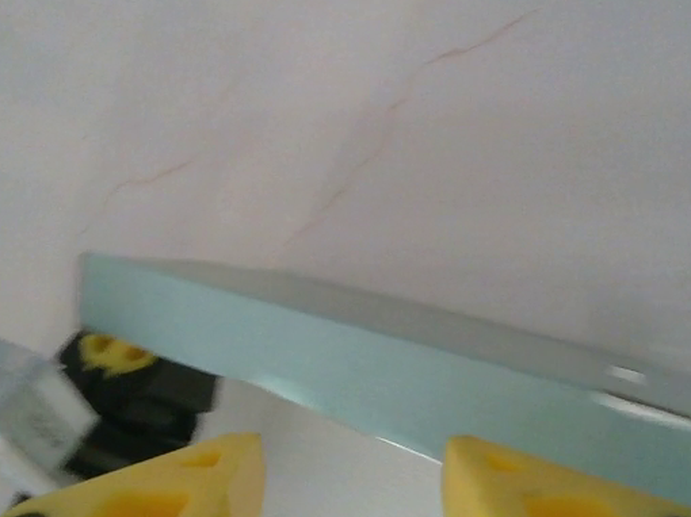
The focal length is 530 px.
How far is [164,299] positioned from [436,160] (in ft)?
0.54

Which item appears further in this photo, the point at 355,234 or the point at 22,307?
the point at 22,307

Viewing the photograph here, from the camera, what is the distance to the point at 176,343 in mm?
187

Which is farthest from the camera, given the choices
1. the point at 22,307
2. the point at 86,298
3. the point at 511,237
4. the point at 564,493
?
the point at 22,307

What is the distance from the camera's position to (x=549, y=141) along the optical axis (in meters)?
0.26

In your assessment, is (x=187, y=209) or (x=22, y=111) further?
(x=22, y=111)

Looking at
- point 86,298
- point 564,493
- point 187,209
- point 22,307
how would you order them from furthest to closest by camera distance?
1. point 22,307
2. point 187,209
3. point 86,298
4. point 564,493

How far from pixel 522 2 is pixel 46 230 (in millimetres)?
385

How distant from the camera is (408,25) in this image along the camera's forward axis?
0.30 m

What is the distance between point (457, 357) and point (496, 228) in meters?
0.14

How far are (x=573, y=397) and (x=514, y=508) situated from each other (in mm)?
72

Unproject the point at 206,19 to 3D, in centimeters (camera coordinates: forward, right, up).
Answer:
(37.6, -9.8, 16.8)

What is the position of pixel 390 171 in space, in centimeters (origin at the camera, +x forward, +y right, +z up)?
(30.0, 2.5, 4.9)

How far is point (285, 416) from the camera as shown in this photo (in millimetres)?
312

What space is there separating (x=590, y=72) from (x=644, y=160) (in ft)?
0.17

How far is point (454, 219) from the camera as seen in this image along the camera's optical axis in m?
0.28

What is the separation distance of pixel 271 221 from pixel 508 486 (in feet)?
0.90

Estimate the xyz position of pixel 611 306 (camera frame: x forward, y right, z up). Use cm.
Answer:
(24.2, 12.2, -2.2)

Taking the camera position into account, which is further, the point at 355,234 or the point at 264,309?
the point at 355,234

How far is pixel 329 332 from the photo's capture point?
158 millimetres

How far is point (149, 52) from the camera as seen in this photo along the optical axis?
399 millimetres

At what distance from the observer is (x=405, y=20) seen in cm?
30.6

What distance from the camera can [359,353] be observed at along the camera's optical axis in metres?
0.15
